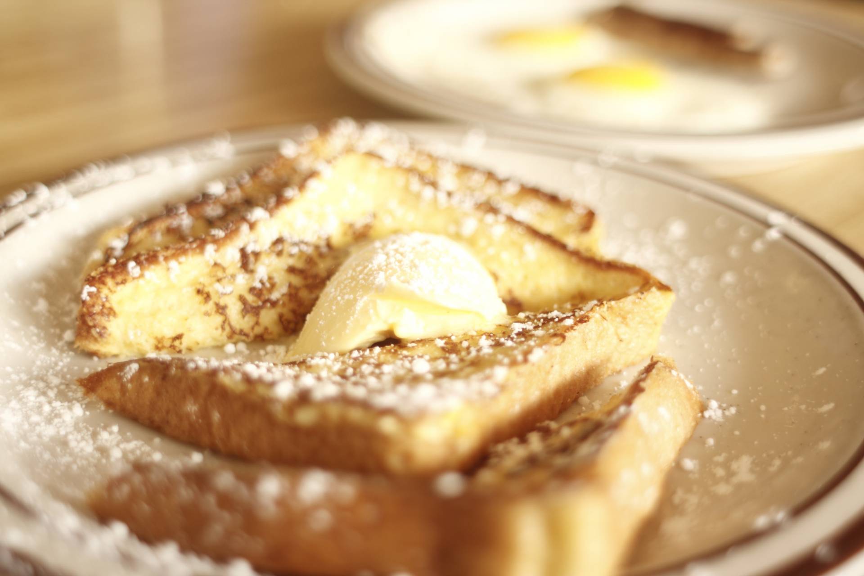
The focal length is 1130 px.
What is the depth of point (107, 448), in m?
0.244
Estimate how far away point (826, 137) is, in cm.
36.7
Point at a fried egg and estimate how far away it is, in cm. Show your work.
Pixel: (652, 98)
Opposite edges: (537, 90), (767, 107)
Size in pixels = √((767 - 537)² + (107 - 90)²) = 231 px
Actual size ≈ 9.4 cm
Depth = focal length · actual size / size in pixels = 1130 · 9.4 / 231 = 46.0 cm
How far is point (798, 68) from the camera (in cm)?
49.9
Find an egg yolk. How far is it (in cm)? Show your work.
Pixel: (621, 77)
Opposite edges: (567, 76), (665, 78)
Size in pixels = √((665 - 567)² + (78 - 76)²) = 98 px
Actual size ≈ 4.1 cm
Depth = focal length · actual size / size in pixels = 1130 · 4.1 / 98 = 47.3 cm
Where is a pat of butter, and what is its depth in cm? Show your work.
Pixel: (401, 296)
Opposite edges: (306, 319), (489, 276)
Size in pixels = √((489 - 306)² + (319 - 276)²) = 188 px
Actual size ≈ 4.5 cm
Depth = focal length · actual size / size in pixels = 1130 · 4.5 / 188 = 27.0 cm
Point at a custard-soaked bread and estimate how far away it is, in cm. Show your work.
Pixel: (394, 391)
Opposite edges: (78, 383), (653, 348)
Size in pixels = √((653 - 78)² + (383 - 348)²) = 576 px
Actual size ≈ 12.4 cm
Depth = focal length · actual size / size in pixels = 1130 · 12.4 / 576 = 24.3 cm
